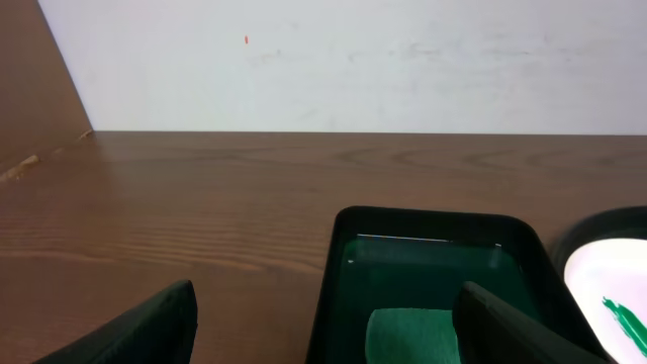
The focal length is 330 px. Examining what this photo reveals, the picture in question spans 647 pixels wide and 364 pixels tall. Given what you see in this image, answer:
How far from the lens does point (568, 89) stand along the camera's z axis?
20.91 inches

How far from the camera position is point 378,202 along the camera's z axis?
417mm

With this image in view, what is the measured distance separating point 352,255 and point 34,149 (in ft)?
1.91

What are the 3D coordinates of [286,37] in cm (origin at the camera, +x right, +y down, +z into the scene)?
(-6.5, -23.8, 54.0)

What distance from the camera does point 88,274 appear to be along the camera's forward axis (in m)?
0.33

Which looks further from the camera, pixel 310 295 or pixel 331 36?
pixel 331 36

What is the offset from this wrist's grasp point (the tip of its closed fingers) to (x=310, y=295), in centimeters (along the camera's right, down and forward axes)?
(-1.3, 6.9, 20.2)

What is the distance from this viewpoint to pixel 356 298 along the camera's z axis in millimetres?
289

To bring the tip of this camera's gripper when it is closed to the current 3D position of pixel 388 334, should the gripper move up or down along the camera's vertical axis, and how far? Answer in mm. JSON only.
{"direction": "down", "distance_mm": 72}

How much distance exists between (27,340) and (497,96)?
0.66 metres

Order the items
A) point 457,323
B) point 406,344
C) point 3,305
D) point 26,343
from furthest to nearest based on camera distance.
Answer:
point 3,305 → point 26,343 → point 406,344 → point 457,323

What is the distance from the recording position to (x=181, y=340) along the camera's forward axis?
87mm

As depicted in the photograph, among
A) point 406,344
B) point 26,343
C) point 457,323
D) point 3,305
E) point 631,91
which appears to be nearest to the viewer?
point 457,323

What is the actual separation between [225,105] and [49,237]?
34.1cm

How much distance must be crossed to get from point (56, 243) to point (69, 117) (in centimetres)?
35.8

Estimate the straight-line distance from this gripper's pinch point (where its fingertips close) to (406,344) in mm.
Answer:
157

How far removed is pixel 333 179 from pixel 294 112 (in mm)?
195

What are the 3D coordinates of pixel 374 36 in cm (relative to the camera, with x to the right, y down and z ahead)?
(7.7, -23.3, 52.4)

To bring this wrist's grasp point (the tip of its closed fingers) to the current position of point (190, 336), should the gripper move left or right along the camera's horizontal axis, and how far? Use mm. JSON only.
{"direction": "left", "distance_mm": 38}

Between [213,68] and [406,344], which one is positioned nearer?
[406,344]

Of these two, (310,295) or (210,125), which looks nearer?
(310,295)

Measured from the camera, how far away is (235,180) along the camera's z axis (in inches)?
18.83

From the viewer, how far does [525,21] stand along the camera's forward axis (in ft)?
1.61

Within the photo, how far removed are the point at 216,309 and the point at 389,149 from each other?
1.210 feet

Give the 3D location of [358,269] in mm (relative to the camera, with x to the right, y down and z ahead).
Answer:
(31, 84, 318)

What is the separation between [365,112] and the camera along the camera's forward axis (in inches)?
23.24

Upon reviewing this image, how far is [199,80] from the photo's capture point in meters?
0.59
